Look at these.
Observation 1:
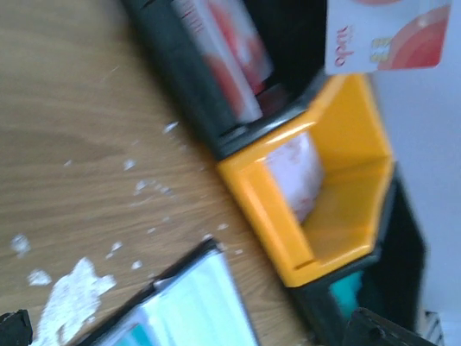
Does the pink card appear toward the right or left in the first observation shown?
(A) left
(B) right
B
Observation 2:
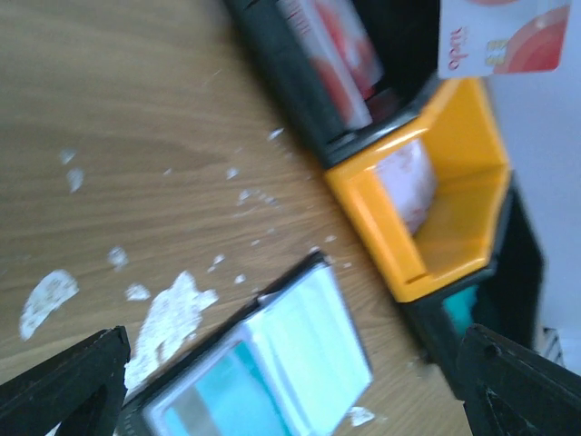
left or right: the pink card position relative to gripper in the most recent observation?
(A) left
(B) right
B
